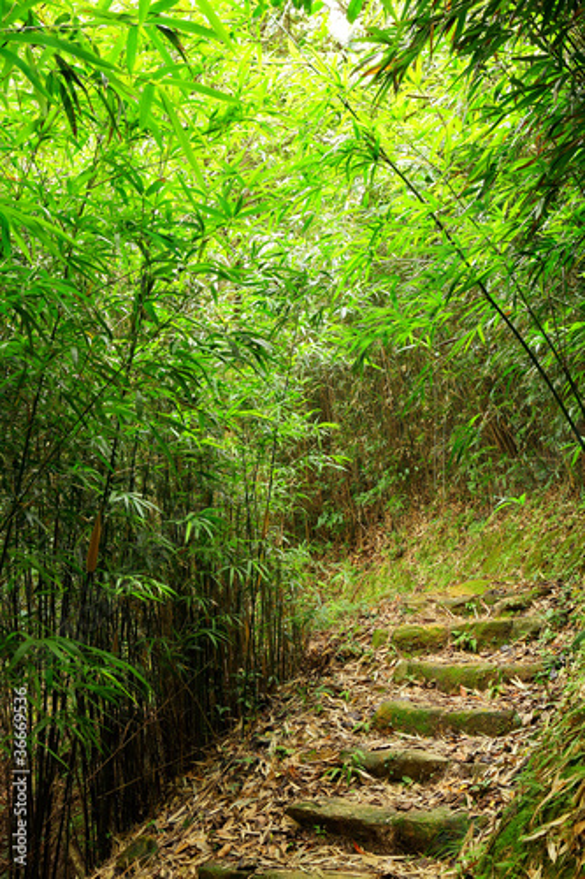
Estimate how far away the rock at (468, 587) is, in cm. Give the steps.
Edges: (446, 591), (490, 585)
Real size ~ 28.7 cm
Apparent size = sqrt((490 - 446)**2 + (591 - 585)**2) = 44 px
Focal length ~ 620 px
Distance = focal length * real size / apparent size = 620 * 28.7 / 44 = 404.4 cm
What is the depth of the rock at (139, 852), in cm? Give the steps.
Edges: (116, 867), (154, 838)
Real size ~ 16.8 cm
Apparent size = sqrt((154 - 116)**2 + (867 - 838)**2) = 48 px
Distance = focal length * real size / apparent size = 620 * 16.8 / 48 = 217.0 cm
